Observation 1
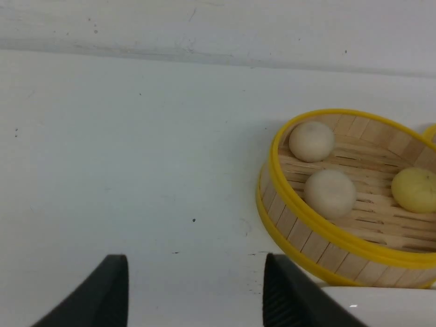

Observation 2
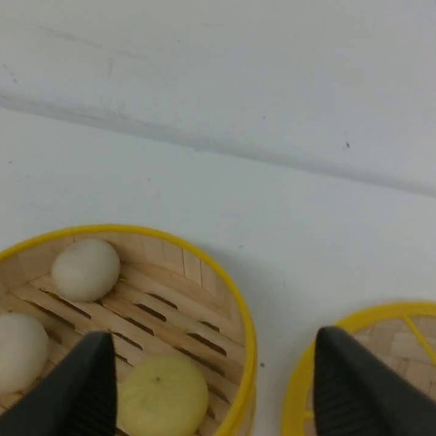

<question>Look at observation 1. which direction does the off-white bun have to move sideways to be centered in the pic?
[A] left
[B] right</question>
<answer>[A]</answer>
